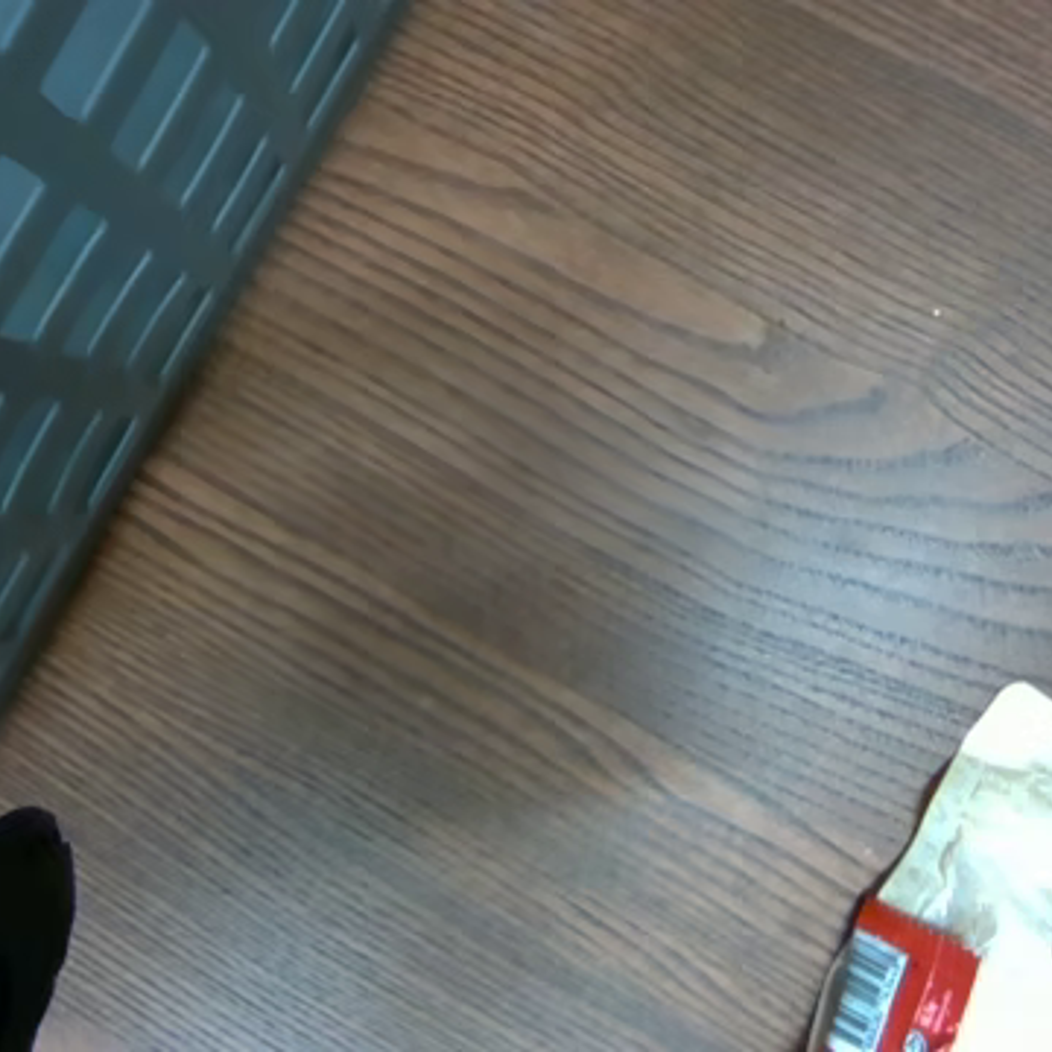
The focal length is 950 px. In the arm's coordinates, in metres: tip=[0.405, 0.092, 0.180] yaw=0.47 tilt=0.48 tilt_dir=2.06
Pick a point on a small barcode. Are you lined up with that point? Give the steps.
Small barcode: pixel (878, 962)
Spot straight below the gripper: (559, 659)
Offset right in the image ≈ 0.091 m
Offset up in the image ≈ -0.082 m
Image right, in the arm's axes = (cos(yaw), sin(yaw)) = (cos(0.47), sin(0.47)) = (0.892, 0.453)
Image up, in the arm's axes = (-sin(yaw), cos(yaw)) = (-0.453, 0.892)
Move = offset right × image right + offset up × image up = 0.091 × (0.892, 0.453) + (-0.082) × (-0.453, 0.892) = (0.118, -0.032) m
New position = tip + move = (0.405, 0.092) + (0.118, -0.032) = (0.523, 0.060) m
Length of the move = √(0.118² + (-0.032)²) = 0.122 m
Lined up (within 0.02 m)? 0.122 ≥ 0.02, so no
